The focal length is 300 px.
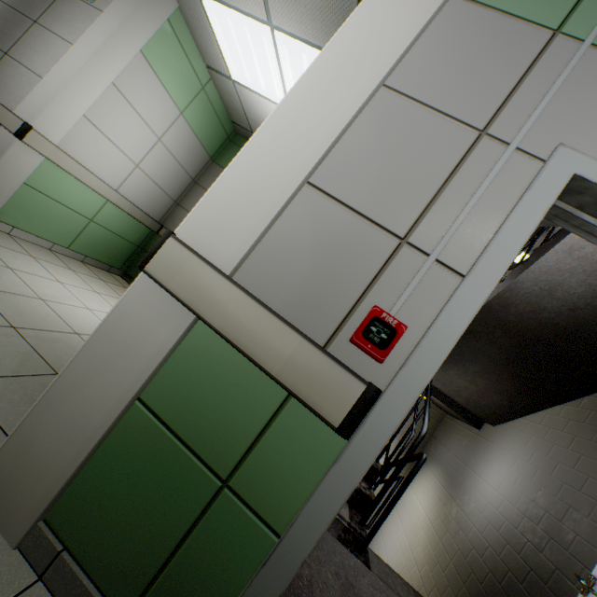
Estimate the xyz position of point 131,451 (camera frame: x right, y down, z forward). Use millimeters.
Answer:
(-575, 527, 1024)

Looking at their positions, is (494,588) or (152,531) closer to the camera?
(152,531)

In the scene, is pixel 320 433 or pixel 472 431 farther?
pixel 472 431

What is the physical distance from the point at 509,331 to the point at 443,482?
2.93 m

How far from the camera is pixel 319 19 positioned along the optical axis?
248 centimetres

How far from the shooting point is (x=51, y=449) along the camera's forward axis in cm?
104

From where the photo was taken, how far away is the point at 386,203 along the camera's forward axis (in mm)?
1075

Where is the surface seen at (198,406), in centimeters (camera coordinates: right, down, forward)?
(-34, 37, 102)

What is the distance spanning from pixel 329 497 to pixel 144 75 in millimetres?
4724

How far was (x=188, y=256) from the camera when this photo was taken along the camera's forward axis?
1086 mm

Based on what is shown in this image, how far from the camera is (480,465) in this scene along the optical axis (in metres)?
4.30

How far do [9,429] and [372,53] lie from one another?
2238 millimetres

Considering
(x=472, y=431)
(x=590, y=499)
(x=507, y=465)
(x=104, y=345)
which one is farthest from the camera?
(x=472, y=431)

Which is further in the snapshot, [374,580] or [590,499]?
[590,499]

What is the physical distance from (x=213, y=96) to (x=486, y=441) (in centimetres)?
673

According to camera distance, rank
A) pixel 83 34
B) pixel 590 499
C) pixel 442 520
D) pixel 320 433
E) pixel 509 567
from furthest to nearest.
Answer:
pixel 442 520 → pixel 83 34 → pixel 509 567 → pixel 590 499 → pixel 320 433

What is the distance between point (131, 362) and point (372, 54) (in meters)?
1.49

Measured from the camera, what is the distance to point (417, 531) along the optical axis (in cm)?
463

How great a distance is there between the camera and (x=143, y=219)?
4.82 metres

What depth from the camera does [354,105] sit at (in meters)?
1.14

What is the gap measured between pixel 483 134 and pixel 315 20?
2.31m

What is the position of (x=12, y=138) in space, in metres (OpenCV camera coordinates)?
(-2.88, -1.61, 3.01)

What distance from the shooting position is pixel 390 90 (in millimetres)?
1166
